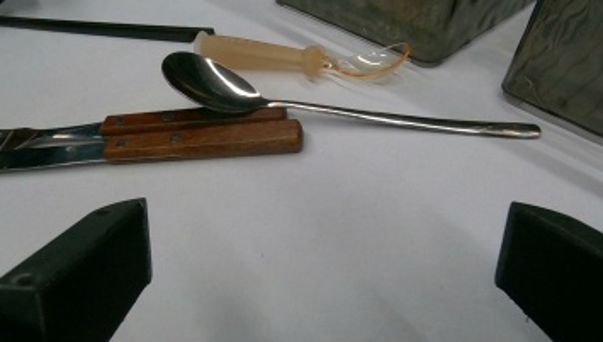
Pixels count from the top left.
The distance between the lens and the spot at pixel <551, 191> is 156mm.
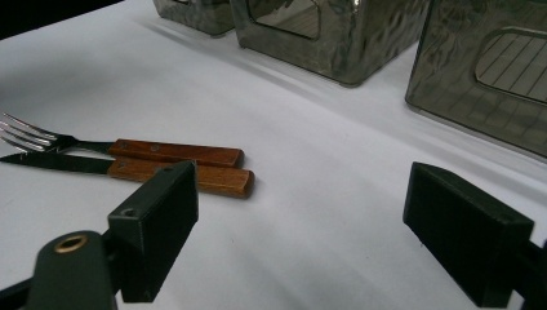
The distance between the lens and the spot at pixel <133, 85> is 272mm.
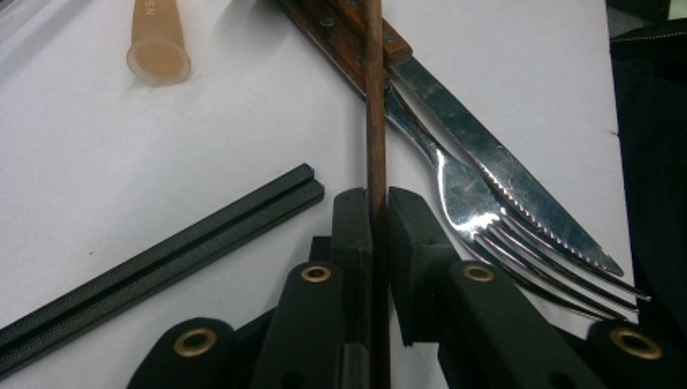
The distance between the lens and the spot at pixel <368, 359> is 81mm.
